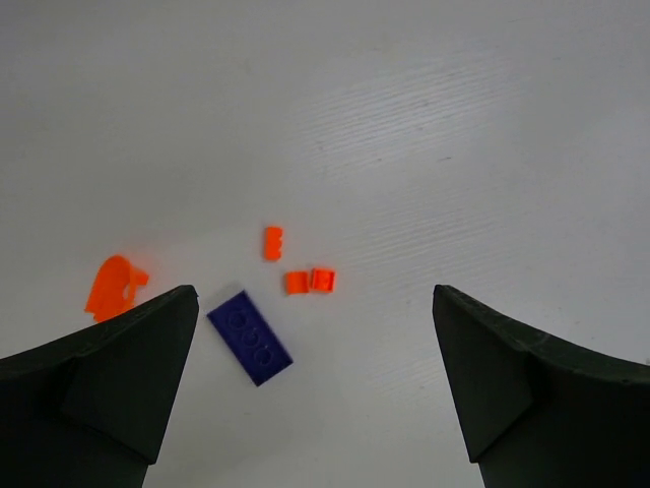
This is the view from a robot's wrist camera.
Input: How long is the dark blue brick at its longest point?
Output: Around 0.064 m.
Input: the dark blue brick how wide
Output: Around 0.031 m.
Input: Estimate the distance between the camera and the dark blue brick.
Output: Around 0.286 m.
